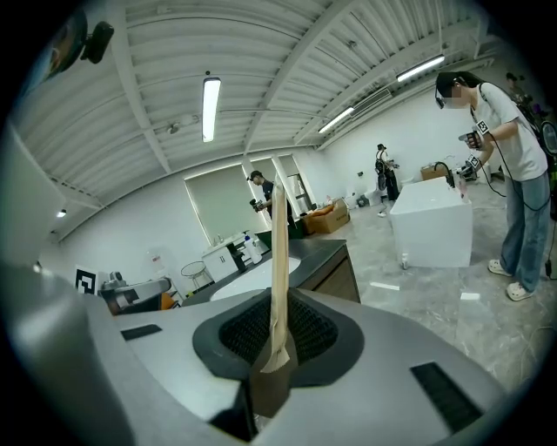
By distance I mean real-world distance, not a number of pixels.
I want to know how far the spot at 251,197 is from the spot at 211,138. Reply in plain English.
Best guess: 1.86 m.

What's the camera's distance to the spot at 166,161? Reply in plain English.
It's 2.07 m away.

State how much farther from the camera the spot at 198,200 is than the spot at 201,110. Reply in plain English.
by 1.43 m

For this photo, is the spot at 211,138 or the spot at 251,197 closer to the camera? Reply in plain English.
The closer one is the spot at 211,138.

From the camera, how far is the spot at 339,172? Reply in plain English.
4.61 m, roughly.

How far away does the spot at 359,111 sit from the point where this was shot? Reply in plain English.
About 2.59 m.

